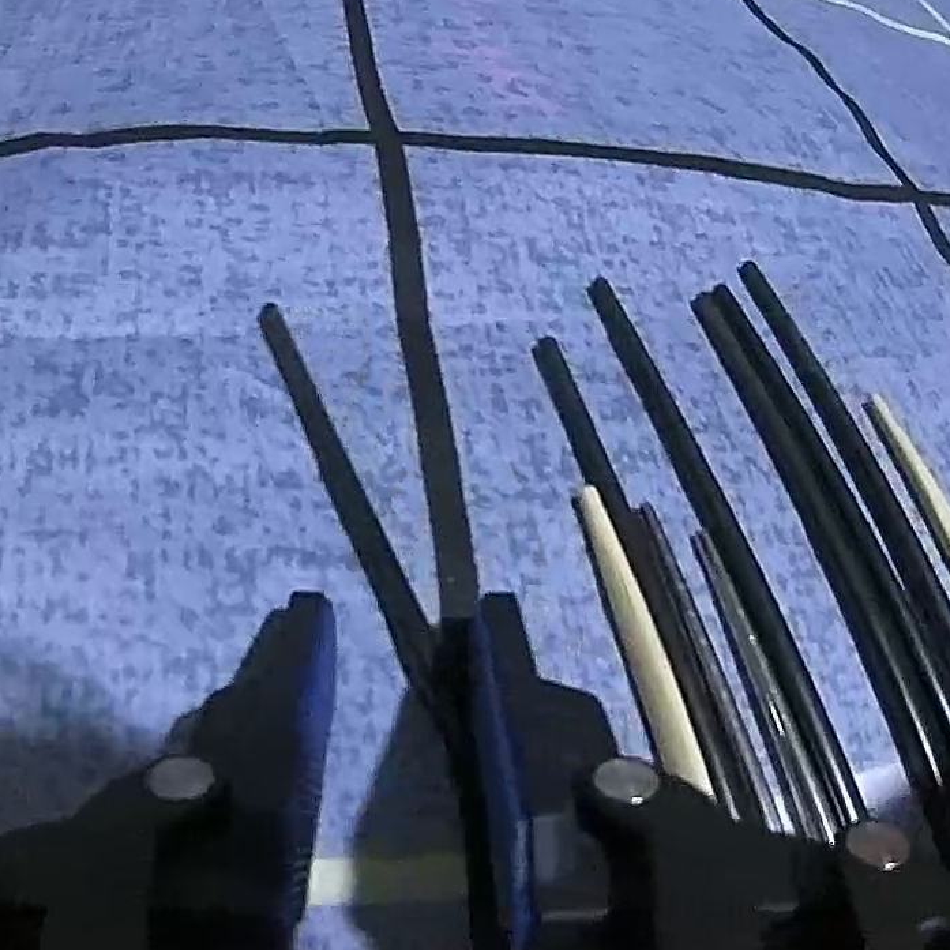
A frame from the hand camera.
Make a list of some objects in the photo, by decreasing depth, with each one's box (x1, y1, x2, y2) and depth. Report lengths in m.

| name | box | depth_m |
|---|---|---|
| black chopstick | [259, 303, 459, 740] | 0.128 |
| black chopstick | [533, 337, 763, 821] | 0.120 |
| black chopstick | [589, 277, 867, 842] | 0.118 |
| black chopstick | [637, 503, 774, 825] | 0.116 |
| black chopstick | [691, 530, 806, 833] | 0.115 |

